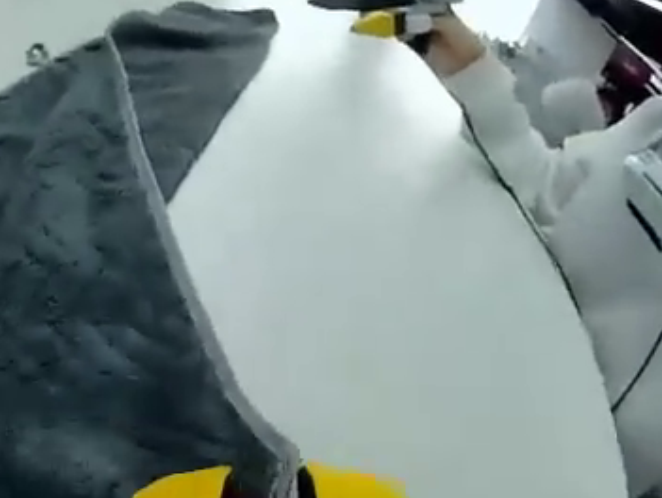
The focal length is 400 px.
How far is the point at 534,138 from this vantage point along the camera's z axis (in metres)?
0.50

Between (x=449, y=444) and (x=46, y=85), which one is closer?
(x=449, y=444)

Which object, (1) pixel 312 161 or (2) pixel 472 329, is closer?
(2) pixel 472 329

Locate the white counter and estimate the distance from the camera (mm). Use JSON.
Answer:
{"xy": [406, 293], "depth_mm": 257}

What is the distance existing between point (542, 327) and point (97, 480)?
1.136 feet

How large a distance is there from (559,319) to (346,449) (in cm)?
28.5

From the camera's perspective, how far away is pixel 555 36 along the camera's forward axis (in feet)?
12.73

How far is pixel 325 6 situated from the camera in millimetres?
469

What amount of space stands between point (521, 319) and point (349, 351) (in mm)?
185

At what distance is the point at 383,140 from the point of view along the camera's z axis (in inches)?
16.45

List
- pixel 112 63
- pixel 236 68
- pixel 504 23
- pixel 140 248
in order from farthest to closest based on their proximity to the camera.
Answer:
pixel 504 23
pixel 236 68
pixel 112 63
pixel 140 248

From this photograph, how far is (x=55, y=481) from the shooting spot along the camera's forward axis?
9.2cm

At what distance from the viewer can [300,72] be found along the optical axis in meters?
0.47

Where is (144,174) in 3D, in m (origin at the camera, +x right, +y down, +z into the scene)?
(-0.107, -0.046, 0.214)

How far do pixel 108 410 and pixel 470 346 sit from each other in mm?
219

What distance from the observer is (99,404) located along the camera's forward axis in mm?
120

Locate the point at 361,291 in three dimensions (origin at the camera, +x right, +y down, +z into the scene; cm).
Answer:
(1.8, 2.5, 23.8)

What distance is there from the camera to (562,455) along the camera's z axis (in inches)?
8.88
